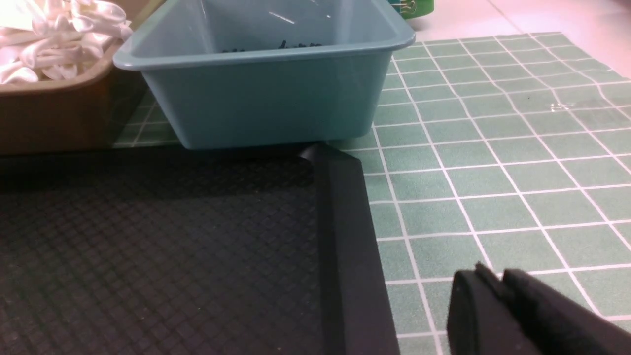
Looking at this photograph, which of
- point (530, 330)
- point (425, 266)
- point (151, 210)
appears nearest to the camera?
point (530, 330)

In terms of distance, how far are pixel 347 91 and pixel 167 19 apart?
0.213 meters

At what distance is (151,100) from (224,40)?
0.139 meters

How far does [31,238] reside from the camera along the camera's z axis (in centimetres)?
33.2

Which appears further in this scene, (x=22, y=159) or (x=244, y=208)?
(x=22, y=159)

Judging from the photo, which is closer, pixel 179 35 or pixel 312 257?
pixel 312 257

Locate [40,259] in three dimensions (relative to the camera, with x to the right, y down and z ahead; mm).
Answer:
(-199, 52, 315)

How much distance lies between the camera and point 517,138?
1.376ft

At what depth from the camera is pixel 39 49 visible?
0.393m

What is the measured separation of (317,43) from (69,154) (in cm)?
32.9

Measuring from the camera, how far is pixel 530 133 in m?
0.426

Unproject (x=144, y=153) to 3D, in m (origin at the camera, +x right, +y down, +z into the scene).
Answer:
(-0.162, -0.029, 0.404)

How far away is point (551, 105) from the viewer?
0.464m

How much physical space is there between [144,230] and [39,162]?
148 mm

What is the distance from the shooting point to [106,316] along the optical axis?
275mm

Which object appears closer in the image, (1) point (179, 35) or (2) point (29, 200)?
(2) point (29, 200)

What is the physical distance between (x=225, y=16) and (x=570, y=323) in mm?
564

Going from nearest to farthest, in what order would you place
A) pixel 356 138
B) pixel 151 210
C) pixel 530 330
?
pixel 530 330 < pixel 151 210 < pixel 356 138

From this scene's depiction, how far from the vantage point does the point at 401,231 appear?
32.9 centimetres

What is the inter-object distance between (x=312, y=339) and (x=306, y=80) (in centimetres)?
19.2

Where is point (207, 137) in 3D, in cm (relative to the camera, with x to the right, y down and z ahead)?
(-10.0, -4.2, 38.4)

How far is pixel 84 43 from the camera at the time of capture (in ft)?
1.386

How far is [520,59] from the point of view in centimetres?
55.7
